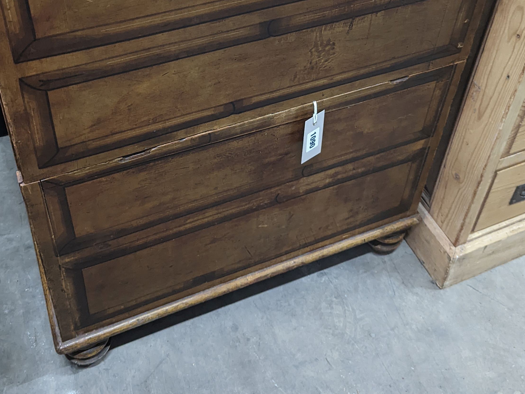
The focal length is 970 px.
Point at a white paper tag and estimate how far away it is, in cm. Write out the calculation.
Position in the image: (313, 137)
Endpoints: (307, 160), (320, 111)
Apparent size = √((320 − 307)² + (160 − 111)²) = 51 px
Real size ≈ 7.3 cm
Distance from the camera = focal length × real size / apparent size = 970 × 7.3 / 51 = 138.8 cm
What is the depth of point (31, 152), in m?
1.178
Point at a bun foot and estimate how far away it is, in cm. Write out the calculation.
Position in the image: (89, 355)
Endpoints: (69, 361), (110, 347)
Apparent size = √((110 − 69)² + (361 − 347)²) = 43 px
Real size ≈ 6.7 cm
Distance from the camera = focal length × real size / apparent size = 970 × 6.7 / 43 = 151.1 cm
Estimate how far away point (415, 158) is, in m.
1.552
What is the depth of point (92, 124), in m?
1.194
